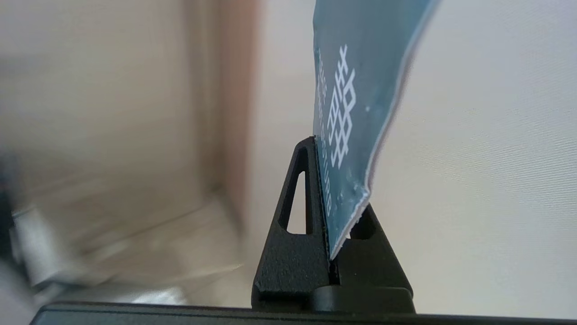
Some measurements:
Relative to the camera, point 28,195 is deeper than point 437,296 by 39 cm.
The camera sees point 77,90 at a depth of 58 cm.
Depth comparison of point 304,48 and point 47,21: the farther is point 47,21.
